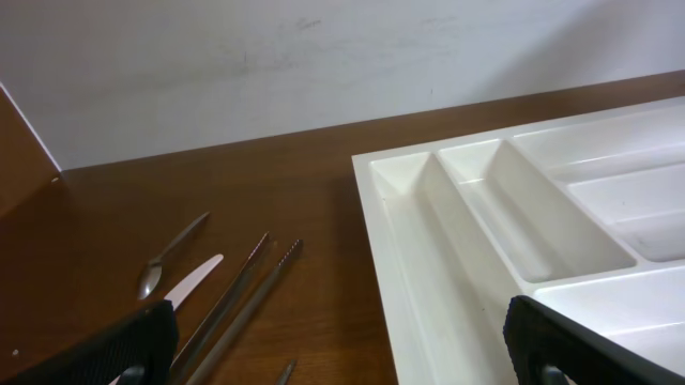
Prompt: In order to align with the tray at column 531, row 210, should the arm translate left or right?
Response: right

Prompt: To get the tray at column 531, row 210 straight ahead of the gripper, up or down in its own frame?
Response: down

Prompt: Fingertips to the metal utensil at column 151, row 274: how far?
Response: 33.4cm

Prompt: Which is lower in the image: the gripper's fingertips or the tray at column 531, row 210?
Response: the gripper's fingertips

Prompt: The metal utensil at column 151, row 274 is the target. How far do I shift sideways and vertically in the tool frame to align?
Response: left 20.0cm, down 16.1cm

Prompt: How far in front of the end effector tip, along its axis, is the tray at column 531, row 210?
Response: 23.9cm

